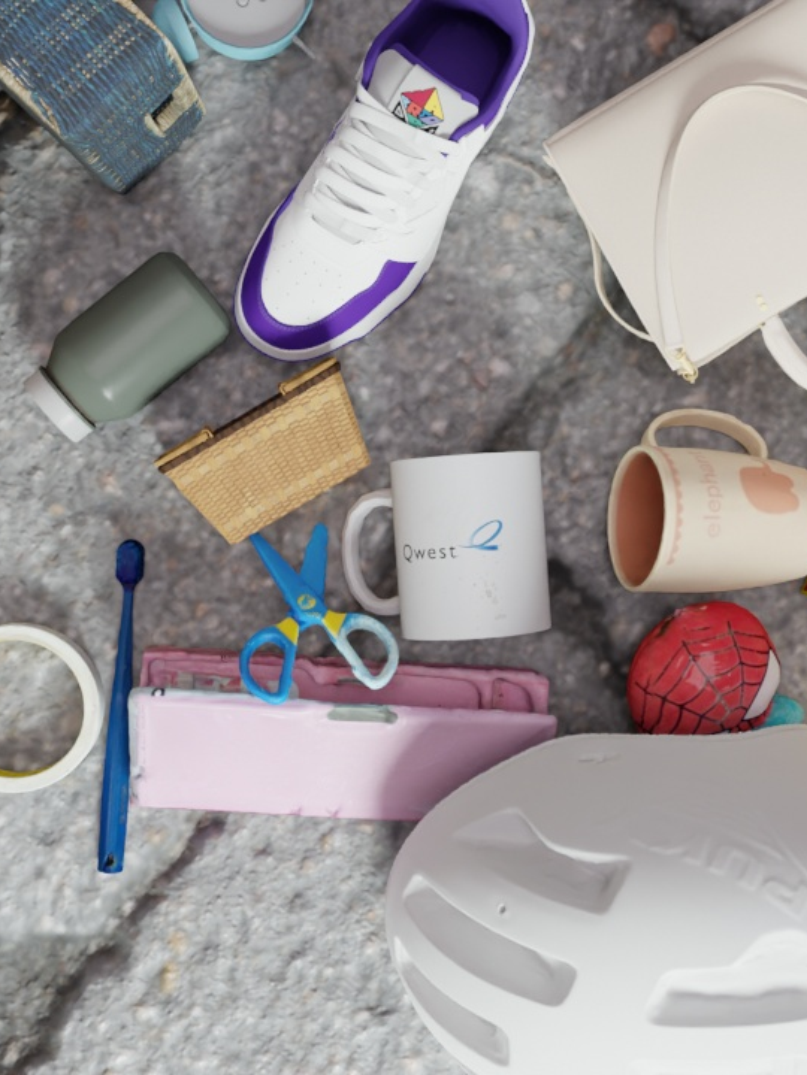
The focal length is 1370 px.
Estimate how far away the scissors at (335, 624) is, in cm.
75.0
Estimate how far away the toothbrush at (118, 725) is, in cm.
77.4
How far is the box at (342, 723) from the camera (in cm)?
75.4
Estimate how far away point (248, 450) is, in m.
0.73
